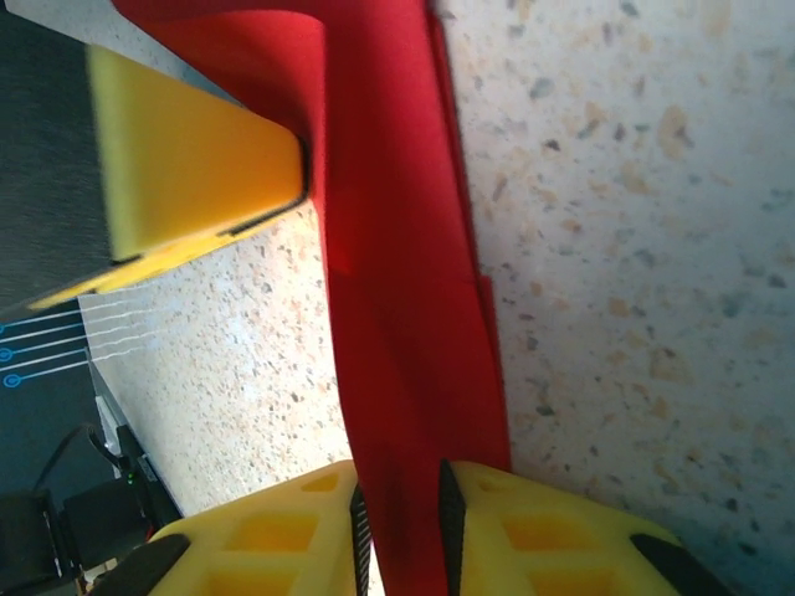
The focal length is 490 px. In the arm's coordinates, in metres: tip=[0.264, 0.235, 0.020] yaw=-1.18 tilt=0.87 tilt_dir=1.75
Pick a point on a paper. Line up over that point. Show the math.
Paper: pixel (398, 311)
Going straight down, the gripper lands at: (431, 469)
Offset right in the picture ~ -0.011 m
Offset up in the picture ~ 0.031 m
Picture right, in the arm's axes = (cos(yaw), sin(yaw)) = (cos(-1.18), sin(-1.18)) = (0.381, -0.925)
Picture up, in the arm's axes = (-sin(yaw), cos(yaw)) = (0.925, 0.381)
Move = offset right * picture right + offset up * picture up = -0.011 * (0.381, -0.925) + 0.031 * (0.925, 0.381) = (0.024, 0.022) m
Goal = tip + move = (0.264, 0.235) + (0.024, 0.022) = (0.288, 0.257) m
Length of the move = sqrt(0.024**2 + 0.022**2) = 0.033 m
Lined up before the move (within 0.02 m)? 0.033 >= 0.02, so no
